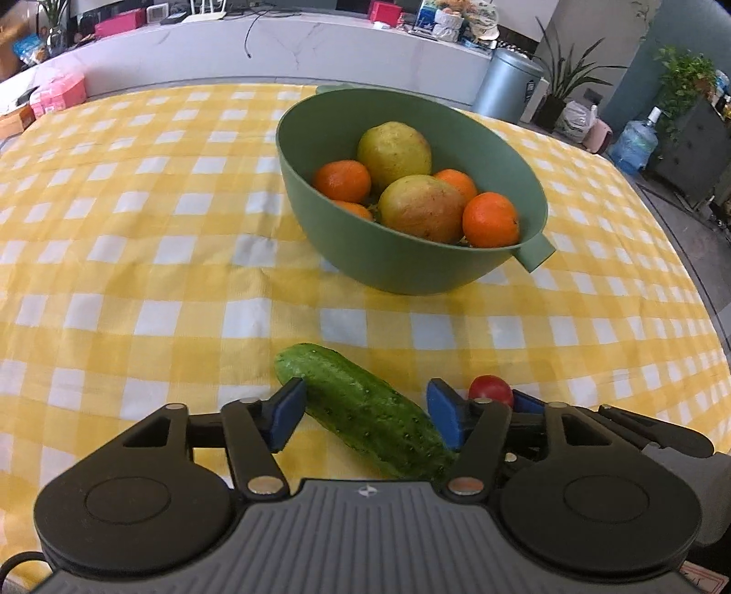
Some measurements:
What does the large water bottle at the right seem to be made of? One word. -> Plastic
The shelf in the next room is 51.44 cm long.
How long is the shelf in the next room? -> 51.44 cm
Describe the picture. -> A black gripper reaches over a table with a yellow and white checked cloth, where a cucumber and a small round red item lie near a green bowl of round produce.
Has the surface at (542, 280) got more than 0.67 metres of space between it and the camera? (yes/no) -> no
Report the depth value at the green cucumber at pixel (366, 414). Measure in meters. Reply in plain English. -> The green cucumber at pixel (366, 414) appears at a camera distance of 0.142 metres.
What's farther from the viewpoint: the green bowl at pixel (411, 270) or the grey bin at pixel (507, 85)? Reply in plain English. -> Looking at the green bowl at pixel (411, 270) and the grey bin at pixel (507, 85), the one further back is the grey bin.
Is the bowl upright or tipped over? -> upright
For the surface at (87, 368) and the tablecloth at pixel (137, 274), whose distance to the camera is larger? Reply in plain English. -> Of the two, the surface at (87, 368) and the tablecloth at pixel (137, 274), the farther is the tablecloth at pixel (137, 274).
